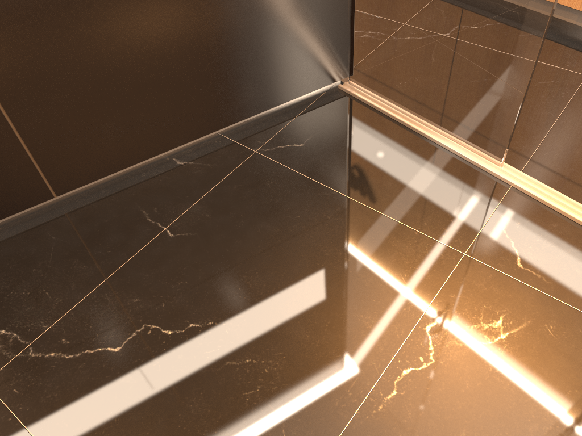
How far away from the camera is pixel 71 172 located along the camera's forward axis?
205cm

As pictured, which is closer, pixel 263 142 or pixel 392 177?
pixel 392 177

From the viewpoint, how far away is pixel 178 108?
6.93 feet

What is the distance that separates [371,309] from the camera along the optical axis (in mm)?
1694

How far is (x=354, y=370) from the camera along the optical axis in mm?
1557

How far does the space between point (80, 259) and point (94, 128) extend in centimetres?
51

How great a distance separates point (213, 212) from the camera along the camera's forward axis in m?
2.04

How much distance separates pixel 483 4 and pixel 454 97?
1.32ft

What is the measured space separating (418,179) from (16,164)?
157 cm

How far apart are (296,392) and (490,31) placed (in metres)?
1.39

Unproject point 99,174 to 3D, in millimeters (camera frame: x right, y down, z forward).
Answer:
(-804, -183, 2120)

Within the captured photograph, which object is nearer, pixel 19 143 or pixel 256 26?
pixel 19 143

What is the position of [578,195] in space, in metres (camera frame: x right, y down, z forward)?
(1.12, -0.09, 1.96)

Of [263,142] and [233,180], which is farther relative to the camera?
[263,142]

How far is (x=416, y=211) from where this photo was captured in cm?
196

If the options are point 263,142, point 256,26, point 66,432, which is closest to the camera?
point 66,432

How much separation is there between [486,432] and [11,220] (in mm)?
1927

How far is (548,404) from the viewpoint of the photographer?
4.75ft

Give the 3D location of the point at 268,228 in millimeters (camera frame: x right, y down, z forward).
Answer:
(-87, 41, 1961)

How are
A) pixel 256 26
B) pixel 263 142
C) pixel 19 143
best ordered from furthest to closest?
pixel 263 142 > pixel 256 26 > pixel 19 143

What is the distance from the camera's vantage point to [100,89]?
6.18ft

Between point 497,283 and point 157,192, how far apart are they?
1.38 meters

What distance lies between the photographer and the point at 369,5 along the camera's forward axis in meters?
2.14
